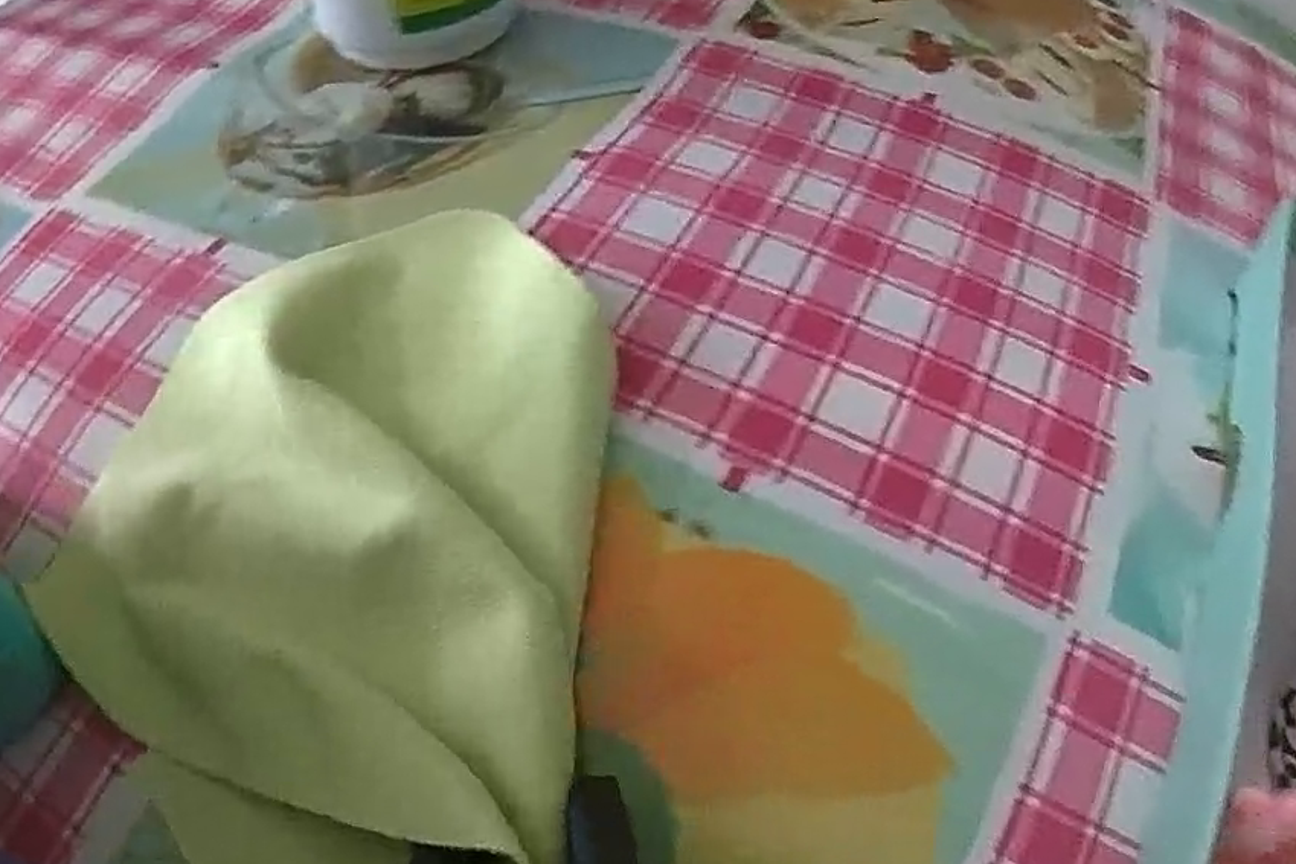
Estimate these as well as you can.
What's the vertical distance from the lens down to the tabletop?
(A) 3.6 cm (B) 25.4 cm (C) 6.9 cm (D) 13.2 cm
D
